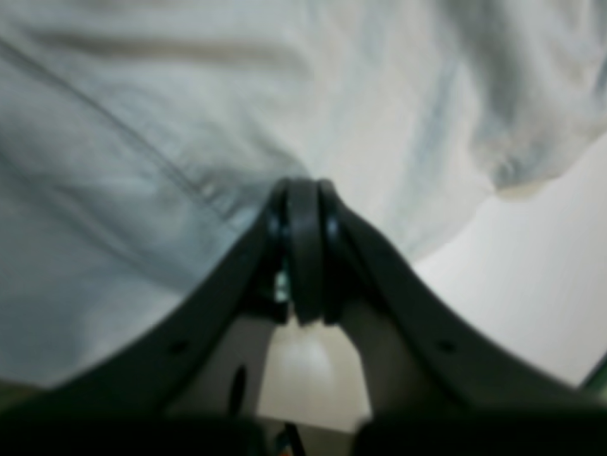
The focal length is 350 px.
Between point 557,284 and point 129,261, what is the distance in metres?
0.205

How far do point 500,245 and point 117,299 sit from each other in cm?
15.8

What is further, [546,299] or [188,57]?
[546,299]

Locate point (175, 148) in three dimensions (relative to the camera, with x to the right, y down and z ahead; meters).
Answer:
(-0.038, -0.024, 0.105)

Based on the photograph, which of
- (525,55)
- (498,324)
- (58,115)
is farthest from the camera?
(498,324)

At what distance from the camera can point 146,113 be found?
100mm

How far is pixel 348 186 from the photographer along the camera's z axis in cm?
12.5

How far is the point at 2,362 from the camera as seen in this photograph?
108 mm

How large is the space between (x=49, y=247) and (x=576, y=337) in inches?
10.55

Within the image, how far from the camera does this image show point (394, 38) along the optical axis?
0.114m

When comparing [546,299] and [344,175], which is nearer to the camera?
[344,175]

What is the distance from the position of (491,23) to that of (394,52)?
0.127 ft

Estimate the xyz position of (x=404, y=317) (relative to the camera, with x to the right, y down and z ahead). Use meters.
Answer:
(0.019, 0.017, 0.064)

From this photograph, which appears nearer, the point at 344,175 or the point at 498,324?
the point at 344,175

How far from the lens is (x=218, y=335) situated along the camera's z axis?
6.2cm

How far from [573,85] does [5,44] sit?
192 mm

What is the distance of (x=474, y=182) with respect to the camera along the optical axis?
0.139m

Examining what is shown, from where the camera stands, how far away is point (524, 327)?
185 mm

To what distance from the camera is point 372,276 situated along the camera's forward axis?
0.075 meters

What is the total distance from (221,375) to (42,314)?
7.8cm

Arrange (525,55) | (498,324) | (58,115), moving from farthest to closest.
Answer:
(498,324) → (525,55) → (58,115)

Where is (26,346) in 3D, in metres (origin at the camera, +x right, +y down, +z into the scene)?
(-0.085, 0.037, 0.109)

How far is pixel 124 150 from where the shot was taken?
10.1 cm
